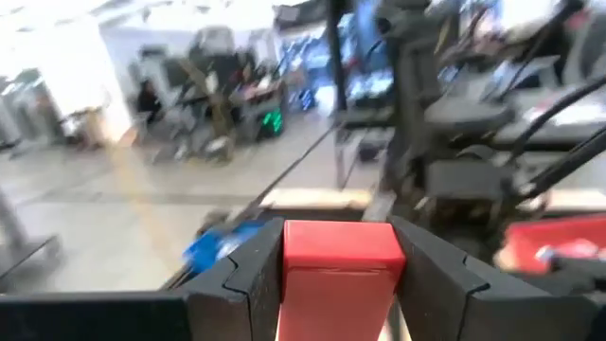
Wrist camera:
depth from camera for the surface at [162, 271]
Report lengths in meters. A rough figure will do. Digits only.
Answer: 2.06
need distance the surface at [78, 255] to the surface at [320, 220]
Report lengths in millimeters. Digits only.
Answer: 2686
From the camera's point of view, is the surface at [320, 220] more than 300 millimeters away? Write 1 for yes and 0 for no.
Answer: 1
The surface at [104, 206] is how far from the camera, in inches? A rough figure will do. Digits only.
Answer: 134
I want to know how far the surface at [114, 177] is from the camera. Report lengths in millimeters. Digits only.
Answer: 4425
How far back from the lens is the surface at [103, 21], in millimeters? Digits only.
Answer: 4472
